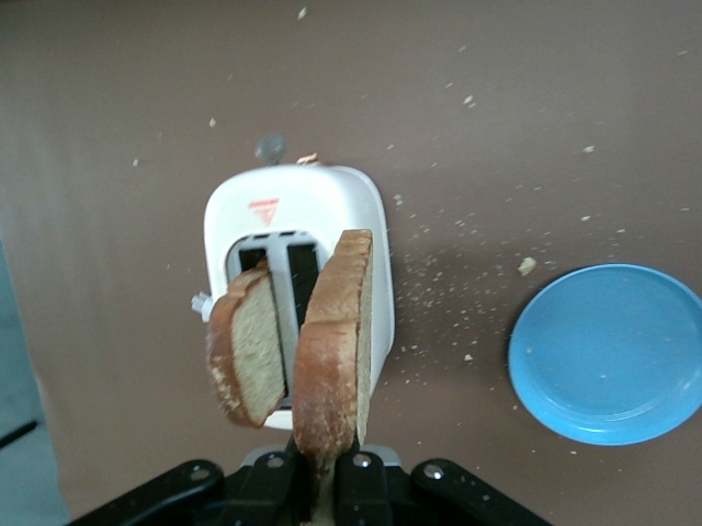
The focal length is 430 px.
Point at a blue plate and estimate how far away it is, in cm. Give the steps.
Pixel: (606, 344)
Endpoints: (605, 265), (605, 444)
Apparent size = 444 - 265 = 179 px
Actual size ≈ 19.4 cm
Distance from the camera = focal length × actual size / apparent size = 430 × 19.4 / 179 = 46.6 cm
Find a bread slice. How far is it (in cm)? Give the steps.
Pixel: (245, 358)
Endpoints: (234, 279), (253, 427)
Apparent size = √((253 - 234)² + (427 - 279)²) = 149 px
Actual size ≈ 10.7 cm
Distance from the camera = focal length × actual size / apparent size = 430 × 10.7 / 149 = 30.9 cm
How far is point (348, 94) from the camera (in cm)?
45.9
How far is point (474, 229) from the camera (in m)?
0.460
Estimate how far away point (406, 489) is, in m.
0.110
